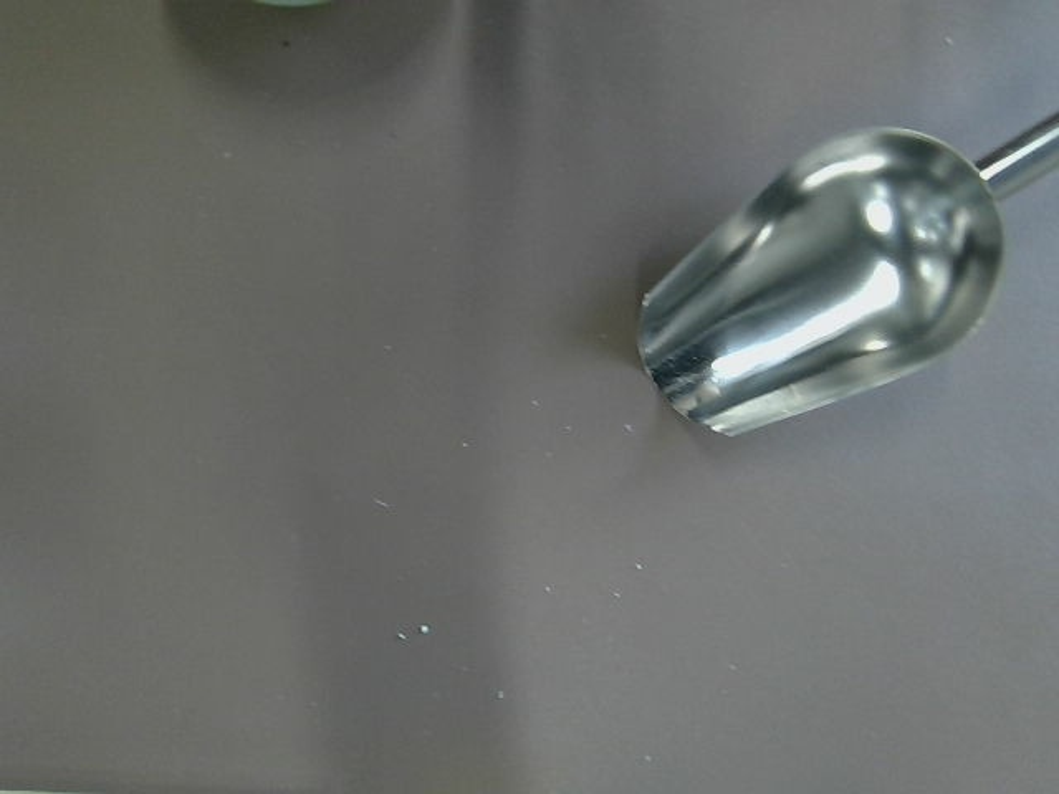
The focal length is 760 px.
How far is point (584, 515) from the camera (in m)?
0.348
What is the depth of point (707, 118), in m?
0.345
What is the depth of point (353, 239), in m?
0.352
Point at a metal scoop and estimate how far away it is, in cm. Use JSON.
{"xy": [857, 268], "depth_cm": 31.7}
